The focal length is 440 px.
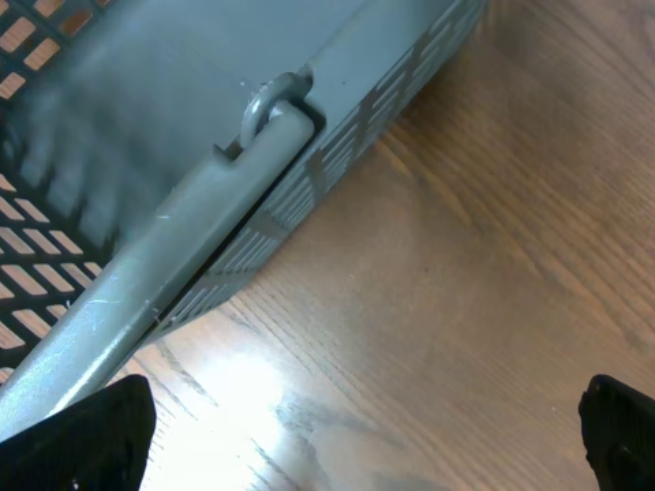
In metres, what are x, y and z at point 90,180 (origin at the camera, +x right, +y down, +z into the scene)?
(-0.190, -0.052, 0.373)

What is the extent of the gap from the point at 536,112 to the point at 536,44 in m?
0.064

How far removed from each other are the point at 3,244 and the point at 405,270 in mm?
280

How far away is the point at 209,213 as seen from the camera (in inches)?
3.99

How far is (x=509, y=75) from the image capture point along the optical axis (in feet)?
1.258

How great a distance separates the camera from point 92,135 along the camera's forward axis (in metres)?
0.376

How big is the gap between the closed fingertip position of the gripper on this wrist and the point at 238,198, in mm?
53

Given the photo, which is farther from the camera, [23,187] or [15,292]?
[23,187]

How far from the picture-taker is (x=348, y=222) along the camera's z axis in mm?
379

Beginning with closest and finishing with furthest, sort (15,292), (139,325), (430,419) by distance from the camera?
1. (139,325)
2. (15,292)
3. (430,419)

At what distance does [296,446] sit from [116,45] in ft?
1.198

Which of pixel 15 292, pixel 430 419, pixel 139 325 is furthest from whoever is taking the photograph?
pixel 430 419

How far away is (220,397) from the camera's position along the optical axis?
1.221 ft

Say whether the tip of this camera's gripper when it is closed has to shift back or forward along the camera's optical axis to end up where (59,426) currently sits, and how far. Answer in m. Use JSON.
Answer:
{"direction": "back", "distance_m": 0.018}

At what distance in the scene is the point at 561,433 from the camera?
1.155 feet

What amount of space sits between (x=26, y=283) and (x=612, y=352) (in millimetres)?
430

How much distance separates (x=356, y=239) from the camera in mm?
378

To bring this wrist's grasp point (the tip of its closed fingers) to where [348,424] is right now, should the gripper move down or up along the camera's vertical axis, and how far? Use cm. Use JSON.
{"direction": "down", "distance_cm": 11.4}

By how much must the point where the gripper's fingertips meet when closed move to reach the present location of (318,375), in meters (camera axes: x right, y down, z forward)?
(-0.014, 0.074, 0.274)

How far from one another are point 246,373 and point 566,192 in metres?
0.315

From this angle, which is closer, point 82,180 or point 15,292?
point 15,292

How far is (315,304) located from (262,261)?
0.210 feet

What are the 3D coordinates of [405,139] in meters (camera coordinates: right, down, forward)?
(0.069, -0.092, 0.384)

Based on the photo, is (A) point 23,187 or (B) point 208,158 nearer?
(B) point 208,158

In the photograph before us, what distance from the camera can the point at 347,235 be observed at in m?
0.379

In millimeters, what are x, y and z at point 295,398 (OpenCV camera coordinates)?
(-26, 127, 368)

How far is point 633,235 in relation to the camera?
0.363 metres
